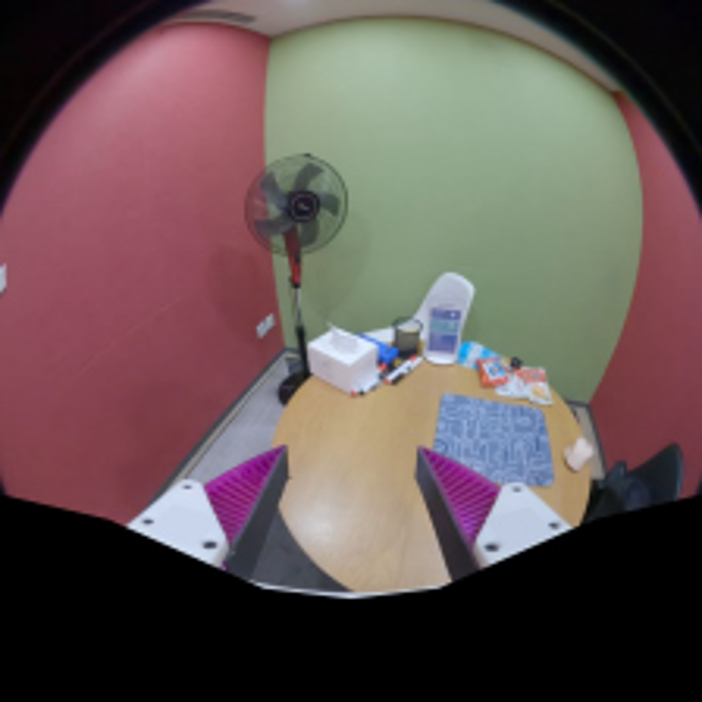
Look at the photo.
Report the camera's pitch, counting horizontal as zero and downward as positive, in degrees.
34 deg
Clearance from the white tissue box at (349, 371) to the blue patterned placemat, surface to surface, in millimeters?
183 mm
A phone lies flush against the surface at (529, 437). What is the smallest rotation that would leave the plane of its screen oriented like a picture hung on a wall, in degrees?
90 deg
